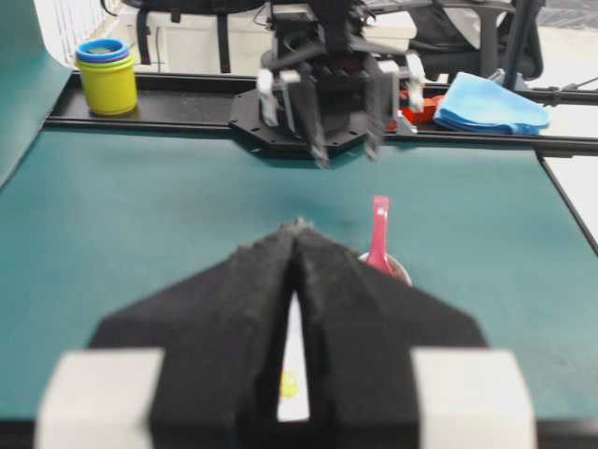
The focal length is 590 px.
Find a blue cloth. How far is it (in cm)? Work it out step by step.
Pixel: (491, 104)
Edge pixels: (443, 97), (548, 123)
Span in the image = √((548 - 443)² + (123 - 97)²) = 108 px
True span ≈ 15.4 cm
Depth = focal length · true span / span in the image = 590 · 15.4 / 108 = 84.1 cm
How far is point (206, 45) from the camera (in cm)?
197.1
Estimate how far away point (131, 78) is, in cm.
84.5
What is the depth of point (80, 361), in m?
0.064
